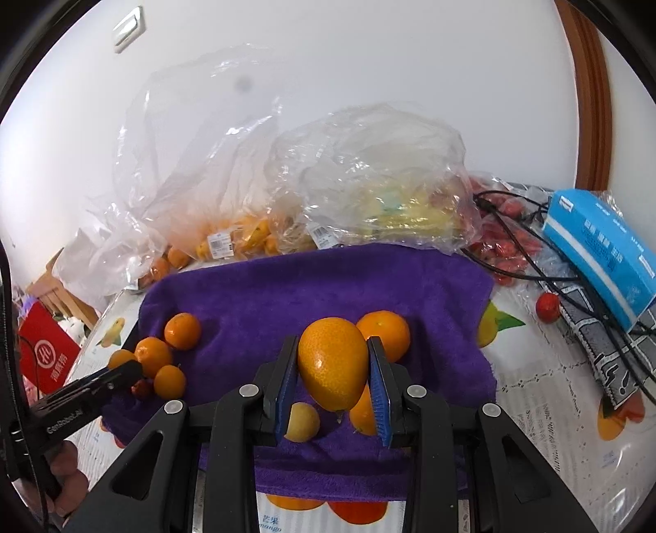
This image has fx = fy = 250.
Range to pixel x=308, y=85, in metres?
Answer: approximately 0.287m
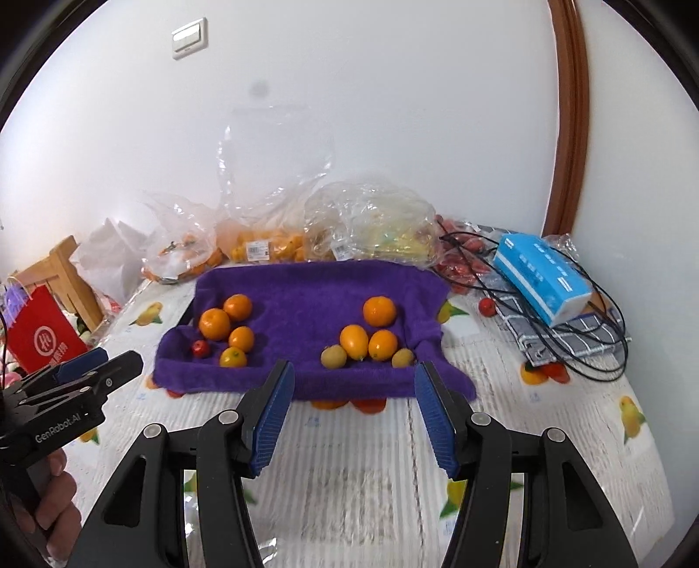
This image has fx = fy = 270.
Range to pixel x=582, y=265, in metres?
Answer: approximately 0.430m
